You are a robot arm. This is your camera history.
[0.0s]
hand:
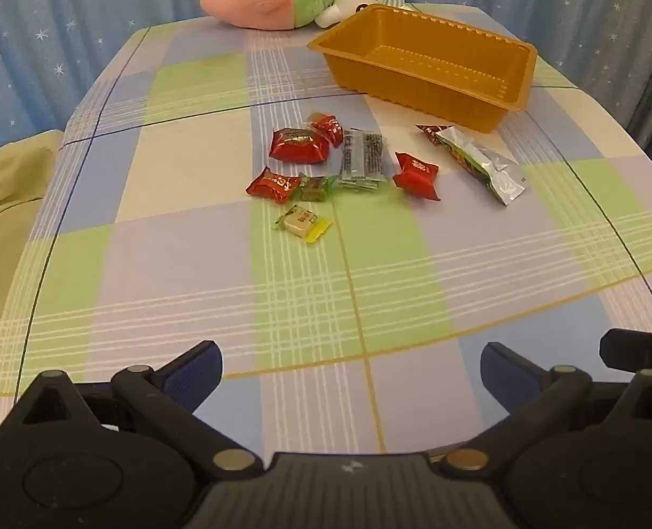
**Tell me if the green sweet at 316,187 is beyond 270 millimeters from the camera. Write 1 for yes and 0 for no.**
1

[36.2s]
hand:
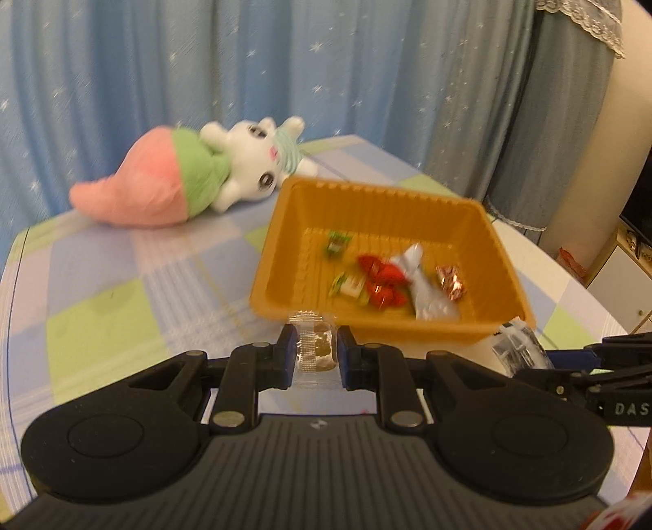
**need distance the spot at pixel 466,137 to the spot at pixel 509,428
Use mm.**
1360 millimeters.

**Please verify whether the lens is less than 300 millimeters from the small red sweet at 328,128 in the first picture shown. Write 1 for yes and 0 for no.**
0

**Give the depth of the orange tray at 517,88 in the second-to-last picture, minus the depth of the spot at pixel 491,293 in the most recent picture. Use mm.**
102 millimeters.

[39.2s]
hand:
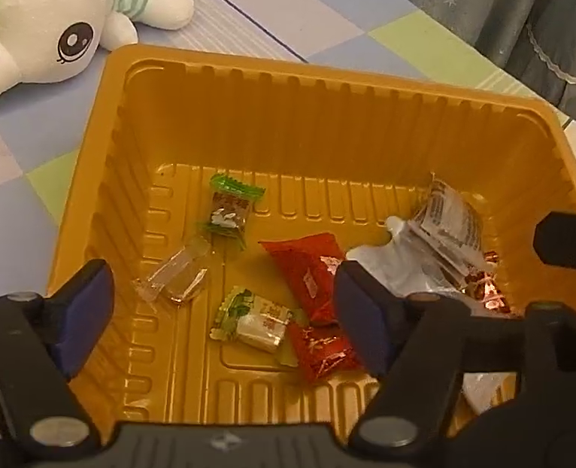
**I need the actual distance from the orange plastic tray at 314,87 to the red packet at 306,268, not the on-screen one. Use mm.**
100 millimeters.

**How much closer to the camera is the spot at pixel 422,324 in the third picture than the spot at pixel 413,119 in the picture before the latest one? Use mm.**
756 millimeters.

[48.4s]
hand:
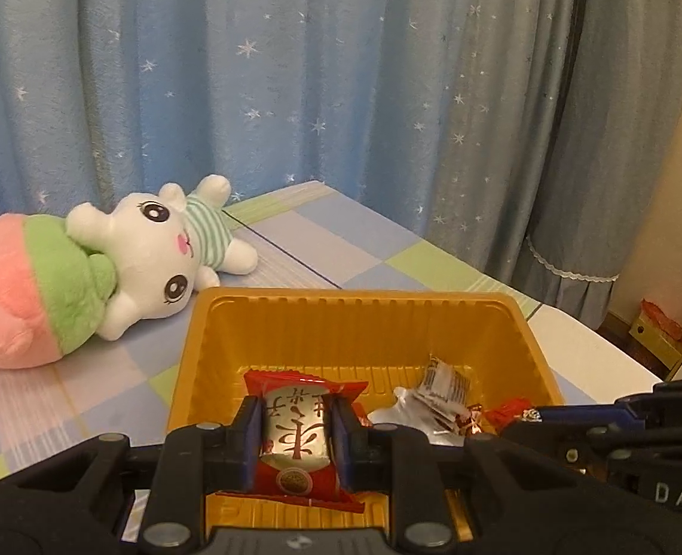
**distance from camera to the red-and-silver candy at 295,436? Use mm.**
134 millimeters.

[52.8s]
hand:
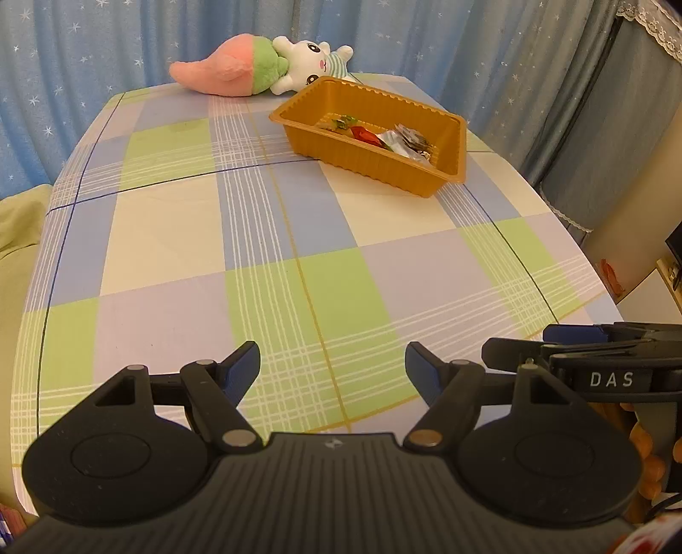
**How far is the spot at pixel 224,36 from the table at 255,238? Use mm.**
720 millimeters.

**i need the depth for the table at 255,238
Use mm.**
354 millimeters.

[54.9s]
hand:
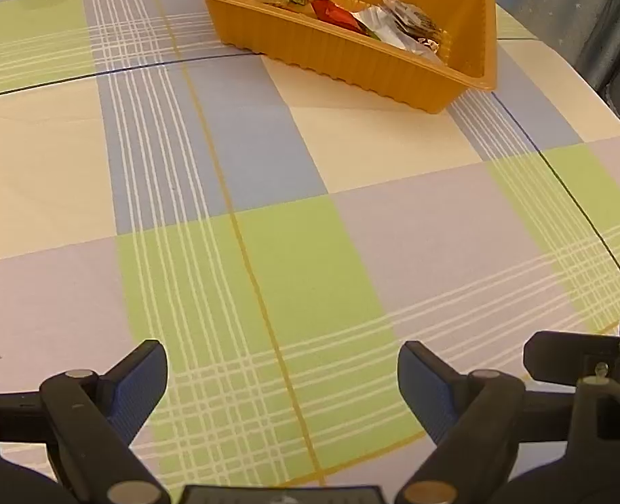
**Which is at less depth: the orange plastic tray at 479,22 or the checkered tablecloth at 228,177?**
The checkered tablecloth.

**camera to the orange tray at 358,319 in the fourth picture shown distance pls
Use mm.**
371 millimeters.

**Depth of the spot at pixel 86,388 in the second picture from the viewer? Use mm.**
220 millimeters.

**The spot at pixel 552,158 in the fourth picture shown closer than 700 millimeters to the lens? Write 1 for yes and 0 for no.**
0

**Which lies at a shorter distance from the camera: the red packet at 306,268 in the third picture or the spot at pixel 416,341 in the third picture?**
The spot at pixel 416,341 in the third picture.

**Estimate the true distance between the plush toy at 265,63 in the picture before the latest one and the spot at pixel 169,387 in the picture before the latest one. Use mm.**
602 millimeters.

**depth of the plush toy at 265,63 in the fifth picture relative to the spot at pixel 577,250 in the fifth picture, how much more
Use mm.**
76 millimeters.

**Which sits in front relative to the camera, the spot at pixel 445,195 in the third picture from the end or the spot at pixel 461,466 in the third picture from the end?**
The spot at pixel 461,466 in the third picture from the end.

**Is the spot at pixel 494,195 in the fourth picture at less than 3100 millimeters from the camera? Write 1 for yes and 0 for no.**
1

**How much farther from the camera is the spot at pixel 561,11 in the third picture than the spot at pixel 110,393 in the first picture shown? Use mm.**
1082 millimeters.

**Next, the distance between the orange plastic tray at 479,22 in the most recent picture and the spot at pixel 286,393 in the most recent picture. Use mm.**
400 millimeters.

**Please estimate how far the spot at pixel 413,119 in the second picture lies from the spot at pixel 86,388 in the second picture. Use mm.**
1000 millimeters.

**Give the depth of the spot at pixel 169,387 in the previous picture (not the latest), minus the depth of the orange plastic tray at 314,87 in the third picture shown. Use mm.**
-216 millimeters.

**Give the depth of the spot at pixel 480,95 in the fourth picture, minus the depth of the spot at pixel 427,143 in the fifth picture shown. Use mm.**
638 millimeters.

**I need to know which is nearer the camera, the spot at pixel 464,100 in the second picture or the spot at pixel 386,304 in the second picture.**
The spot at pixel 386,304 in the second picture.

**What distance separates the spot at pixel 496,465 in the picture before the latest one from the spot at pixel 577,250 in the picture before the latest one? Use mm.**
546 millimeters.

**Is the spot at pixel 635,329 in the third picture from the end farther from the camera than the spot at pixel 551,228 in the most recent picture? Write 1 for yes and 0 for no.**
1

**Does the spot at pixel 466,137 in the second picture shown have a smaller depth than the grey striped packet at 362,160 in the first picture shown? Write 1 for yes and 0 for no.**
0

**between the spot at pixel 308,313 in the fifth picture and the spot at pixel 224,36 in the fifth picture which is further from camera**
The spot at pixel 224,36 in the fifth picture.

